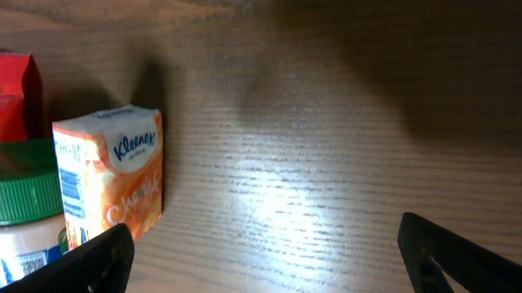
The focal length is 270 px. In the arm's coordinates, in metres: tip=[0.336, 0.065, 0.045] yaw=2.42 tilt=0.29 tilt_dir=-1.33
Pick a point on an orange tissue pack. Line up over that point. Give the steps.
Orange tissue pack: at (109, 141)
Going straight down, the gripper lands at: (283, 181)
Offset right in the picture ≈ -0.073 m
Offset up in the picture ≈ 0.029 m
Picture right, in the arm's axes = (cos(yaw), sin(yaw)) = (cos(2.42), sin(2.42)) = (-0.751, 0.661)
Picture up, in the arm's axes = (-sin(yaw), cos(yaw)) = (-0.661, -0.751)
Move = offset right × picture right + offset up × picture up = -0.073 × (-0.751, 0.661) + 0.029 × (-0.661, -0.751) = (0.036, -0.070) m
New position = tip + move = (0.336, 0.065) + (0.036, -0.070) = (0.372, -0.005) m
Distance to move = √(0.036² + (-0.070)²) = 0.079 m
Already lined up (within 0.02 m)? 0.079 ≥ 0.02, so no
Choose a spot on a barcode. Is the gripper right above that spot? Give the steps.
Barcode: at (69, 177)
Going straight down, the gripper lands at: (283, 181)
Offset right in the picture ≈ -0.090 m
Offset up in the picture ≈ 0.013 m
Picture right, in the arm's axes = (cos(yaw), sin(yaw)) = (cos(2.42), sin(2.42)) = (-0.751, 0.661)
Picture up, in the arm's axes = (-sin(yaw), cos(yaw)) = (-0.661, -0.751)
Move = offset right × picture right + offset up × picture up = -0.090 × (-0.751, 0.661) + 0.013 × (-0.661, -0.751) = (0.059, -0.069) m
New position = tip + move = (0.336, 0.065) + (0.059, -0.069) = (0.395, -0.004) m
Distance to move = √(0.059² + (-0.069)²) = 0.091 m
Lined up (within 0.02 m)? 0.091 ≥ 0.02, so no
